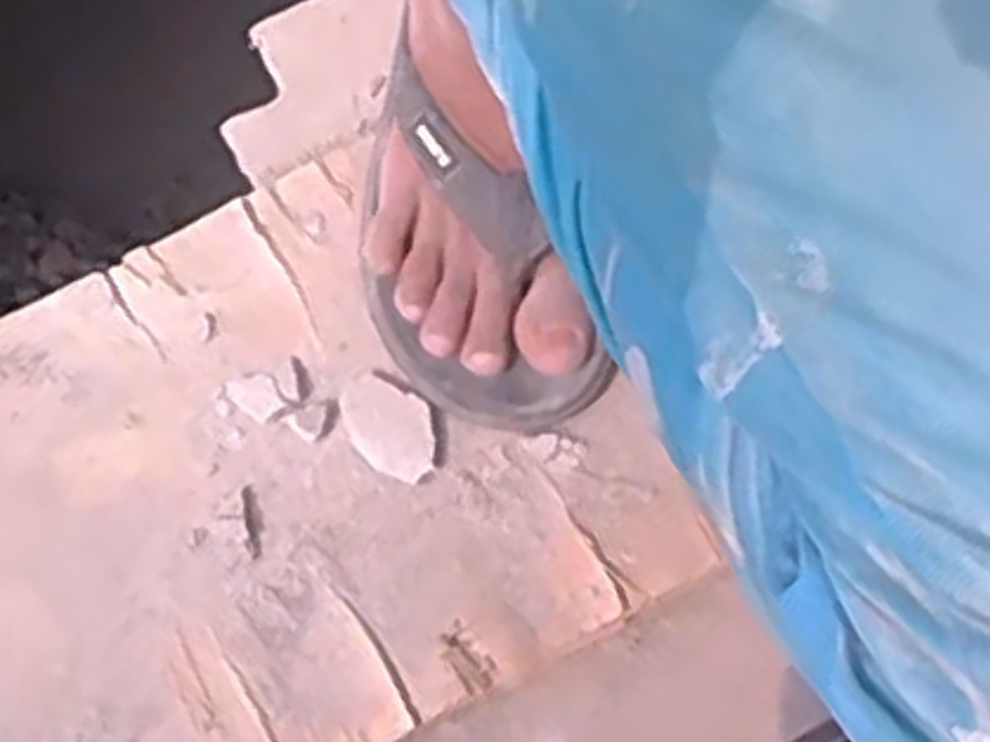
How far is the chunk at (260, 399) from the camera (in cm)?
60.5
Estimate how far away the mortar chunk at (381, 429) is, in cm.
59.8
